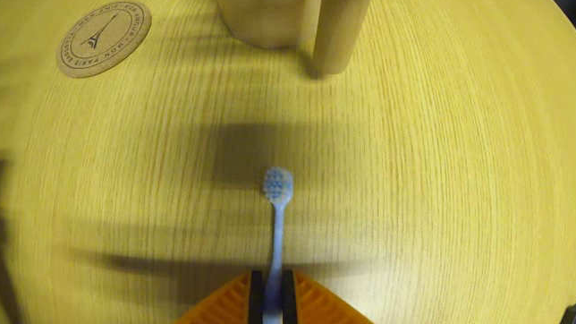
camera-to-point at (105, 208) distance (cm): 14.7
proximity winner the point at (35, 55) vs the point at (63, 319): point at (63, 319)
the point at (283, 190) z-depth (cm): 15.4
depth margin the point at (393, 93) over the point at (171, 294) (cm): 3.7
depth to the point at (44, 252) (cm): 13.4
